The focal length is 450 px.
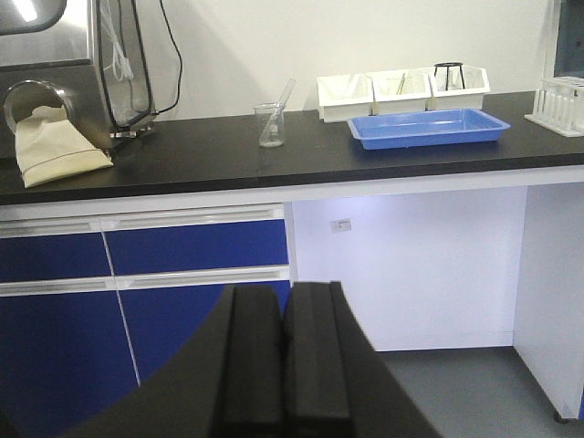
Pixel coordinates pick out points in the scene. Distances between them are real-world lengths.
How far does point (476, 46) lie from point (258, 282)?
1.079 m

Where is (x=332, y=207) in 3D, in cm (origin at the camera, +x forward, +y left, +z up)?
(130.0, -13.9, -1.6)

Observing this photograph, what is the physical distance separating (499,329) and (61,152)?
52.74 inches

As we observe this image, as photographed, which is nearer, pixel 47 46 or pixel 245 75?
pixel 47 46

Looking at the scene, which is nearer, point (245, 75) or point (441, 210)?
point (441, 210)

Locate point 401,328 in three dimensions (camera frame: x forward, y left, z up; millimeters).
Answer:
(1434, -371, -399)

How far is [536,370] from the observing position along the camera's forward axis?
1.291 metres

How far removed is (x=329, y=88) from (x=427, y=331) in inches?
33.15

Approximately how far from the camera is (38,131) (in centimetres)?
100.0

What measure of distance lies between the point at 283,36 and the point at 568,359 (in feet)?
4.020

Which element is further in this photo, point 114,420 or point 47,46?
point 47,46

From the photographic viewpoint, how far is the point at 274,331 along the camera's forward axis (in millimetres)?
95

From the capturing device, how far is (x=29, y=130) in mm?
1009

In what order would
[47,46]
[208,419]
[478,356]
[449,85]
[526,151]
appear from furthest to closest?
[478,356] → [449,85] → [47,46] → [526,151] → [208,419]

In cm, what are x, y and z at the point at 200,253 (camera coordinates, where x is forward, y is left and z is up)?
(97.1, 18.2, -11.0)

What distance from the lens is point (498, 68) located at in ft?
4.907

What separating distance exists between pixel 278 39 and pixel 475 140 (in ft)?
2.586

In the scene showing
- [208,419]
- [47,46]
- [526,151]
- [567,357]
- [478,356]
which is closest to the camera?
[208,419]

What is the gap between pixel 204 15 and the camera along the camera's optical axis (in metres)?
1.470

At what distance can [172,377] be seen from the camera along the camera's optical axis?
0.077m

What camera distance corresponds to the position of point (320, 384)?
0.076m

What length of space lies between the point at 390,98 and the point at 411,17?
14.50 inches

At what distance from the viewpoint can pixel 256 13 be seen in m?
1.463
